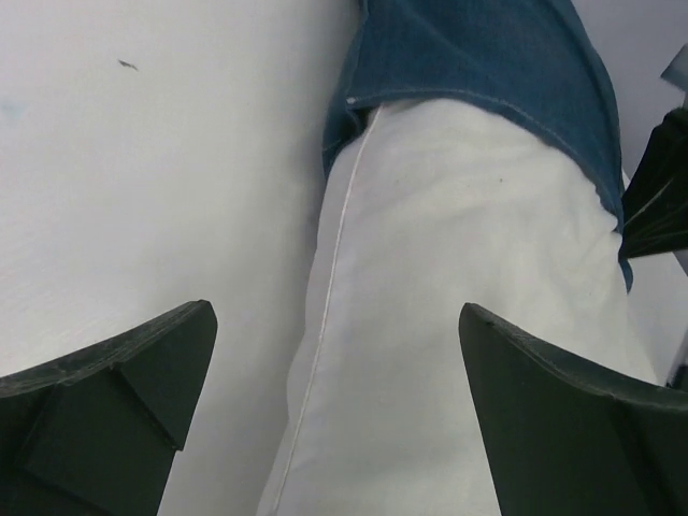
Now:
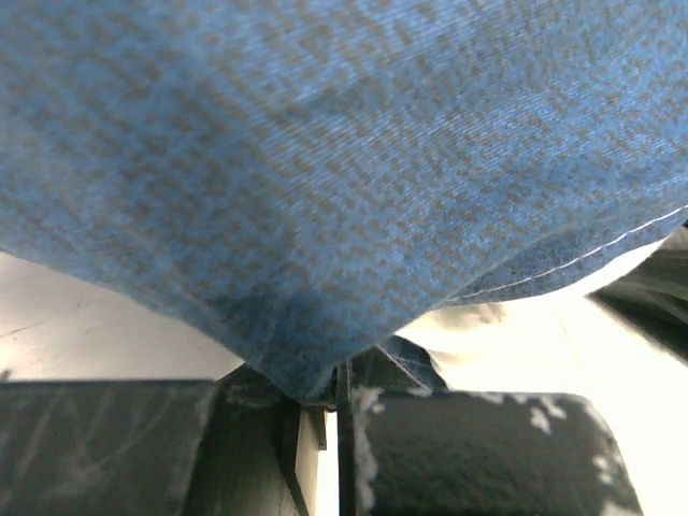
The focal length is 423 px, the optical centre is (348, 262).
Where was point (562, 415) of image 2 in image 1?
on the gripper
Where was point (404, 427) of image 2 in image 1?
on the gripper
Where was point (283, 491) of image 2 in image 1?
on the gripper
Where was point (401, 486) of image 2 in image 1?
on the gripper
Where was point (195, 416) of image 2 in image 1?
on the gripper
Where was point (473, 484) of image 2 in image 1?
on the gripper
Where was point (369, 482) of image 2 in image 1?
on the gripper
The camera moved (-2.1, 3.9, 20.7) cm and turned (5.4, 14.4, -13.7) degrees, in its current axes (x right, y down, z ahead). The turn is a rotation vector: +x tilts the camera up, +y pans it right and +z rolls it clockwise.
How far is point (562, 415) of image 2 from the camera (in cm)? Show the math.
Same point in image 1: it moves with the camera, so can't triangulate
Depth by eye: about 3.4 cm
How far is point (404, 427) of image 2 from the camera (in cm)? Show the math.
Same point in image 1: it moves with the camera, so can't triangulate
Depth by eye: about 3.3 cm
